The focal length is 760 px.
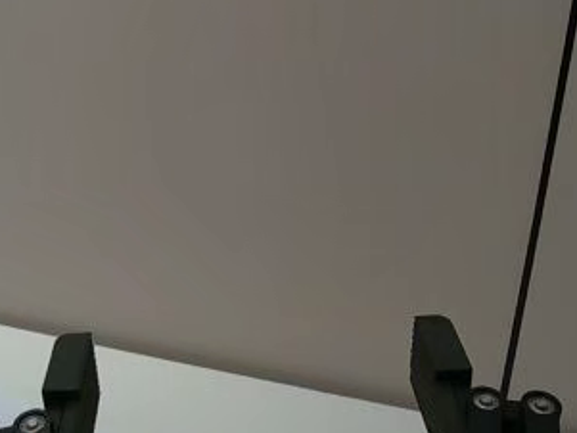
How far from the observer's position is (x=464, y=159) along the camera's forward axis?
39.4 centimetres

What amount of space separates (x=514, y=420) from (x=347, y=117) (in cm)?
26.7

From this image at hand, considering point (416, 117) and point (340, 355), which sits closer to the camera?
point (416, 117)

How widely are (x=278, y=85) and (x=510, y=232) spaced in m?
0.144

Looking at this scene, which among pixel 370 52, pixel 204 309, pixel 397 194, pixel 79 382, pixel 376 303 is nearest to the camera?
pixel 79 382

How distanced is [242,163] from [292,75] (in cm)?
6.2

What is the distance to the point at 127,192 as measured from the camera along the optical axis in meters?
0.456

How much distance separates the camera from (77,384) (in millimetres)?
151

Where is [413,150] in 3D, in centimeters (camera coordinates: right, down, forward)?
(6.4, -3.5, 39.8)

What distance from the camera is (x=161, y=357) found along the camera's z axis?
50.9 centimetres

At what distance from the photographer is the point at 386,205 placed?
0.418 m

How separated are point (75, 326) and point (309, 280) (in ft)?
0.568

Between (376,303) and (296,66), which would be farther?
(376,303)

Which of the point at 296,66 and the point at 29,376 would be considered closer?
the point at 296,66

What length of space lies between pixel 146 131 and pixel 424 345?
0.300 metres

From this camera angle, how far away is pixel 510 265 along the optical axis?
417mm

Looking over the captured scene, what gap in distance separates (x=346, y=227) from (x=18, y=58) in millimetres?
215

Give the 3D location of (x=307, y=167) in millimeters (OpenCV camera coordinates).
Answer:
(10, -27, 418)

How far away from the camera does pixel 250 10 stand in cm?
38.3

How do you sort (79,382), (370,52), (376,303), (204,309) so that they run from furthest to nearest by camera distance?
(204,309)
(376,303)
(370,52)
(79,382)

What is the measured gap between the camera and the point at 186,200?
447 mm

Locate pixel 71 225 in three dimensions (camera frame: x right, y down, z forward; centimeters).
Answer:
(-13.9, 0.5, 47.7)

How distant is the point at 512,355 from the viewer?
0.444 metres
